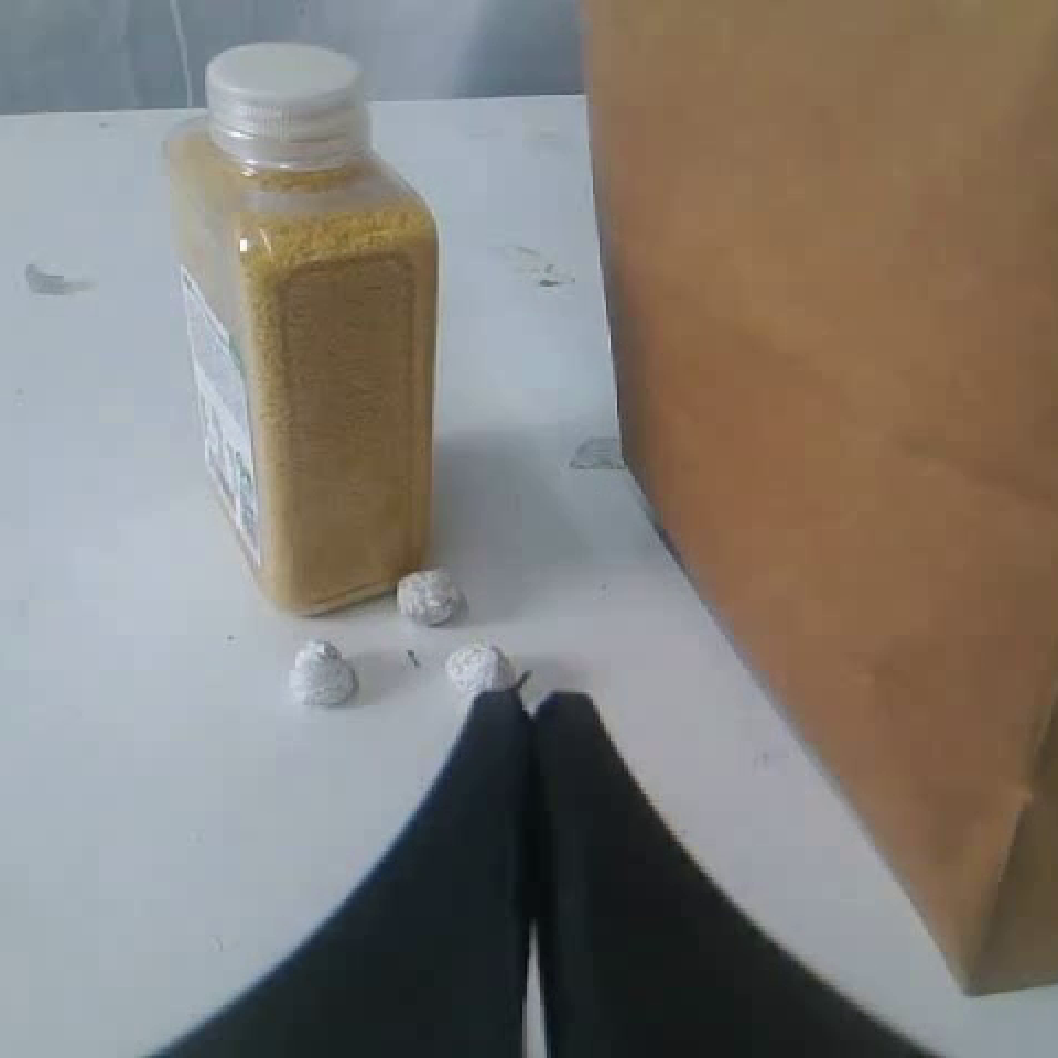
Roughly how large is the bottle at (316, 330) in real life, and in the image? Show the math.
True span ≈ 15.9 cm
Edges: (281, 45), (351, 601)
Span in pixels = sqrt((351 - 281)^2 + (601 - 45)^2) = 560 px
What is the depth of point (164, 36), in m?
0.679
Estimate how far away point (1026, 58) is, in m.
0.152
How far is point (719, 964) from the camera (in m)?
0.069
